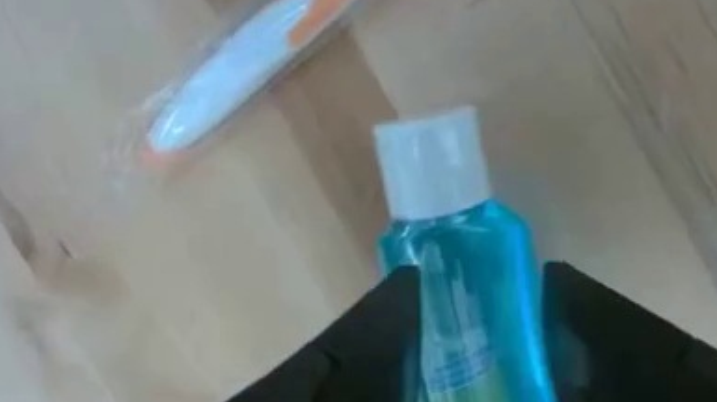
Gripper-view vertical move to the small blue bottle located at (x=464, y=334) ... down
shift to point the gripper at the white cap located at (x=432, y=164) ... left 10 millimeters, up 17 millimeters
